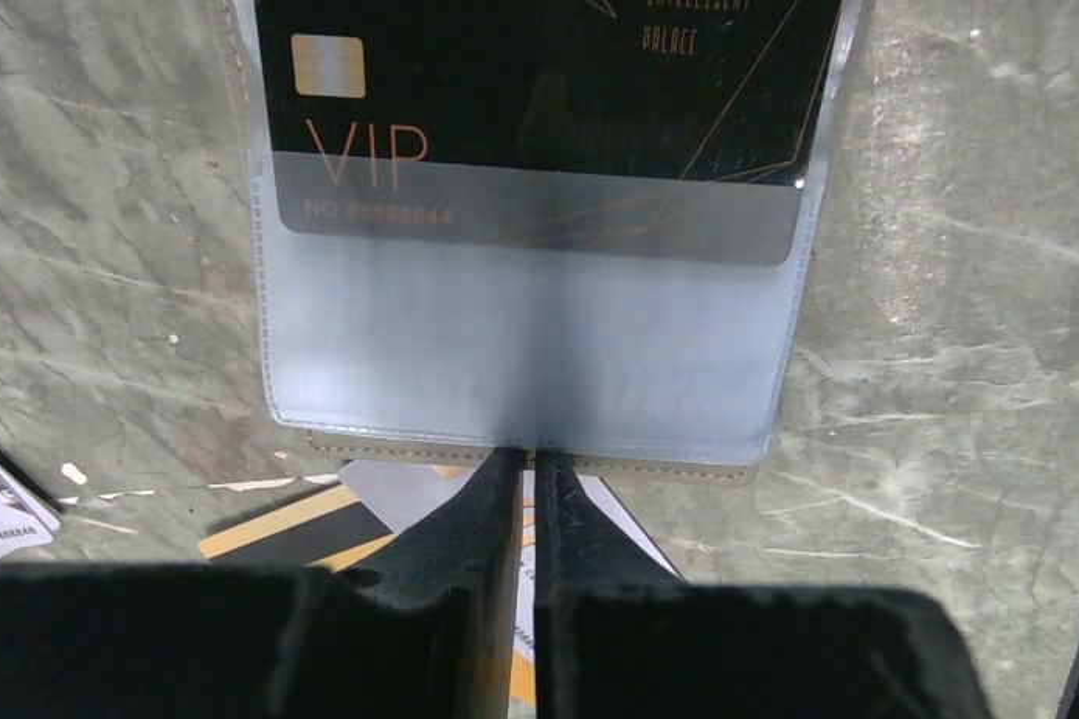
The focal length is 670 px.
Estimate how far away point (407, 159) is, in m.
0.108
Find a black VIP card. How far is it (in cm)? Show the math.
Location: (461, 115)
Edge pixels: (270, 129), (812, 129)
Apparent size = 812 - 270 = 542 px
Real size ≈ 8.6 cm
Depth = focal length * real size / apparent size = 670 * 8.6 / 542 = 10.6 cm
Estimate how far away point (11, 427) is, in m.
0.169
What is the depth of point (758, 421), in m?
0.127
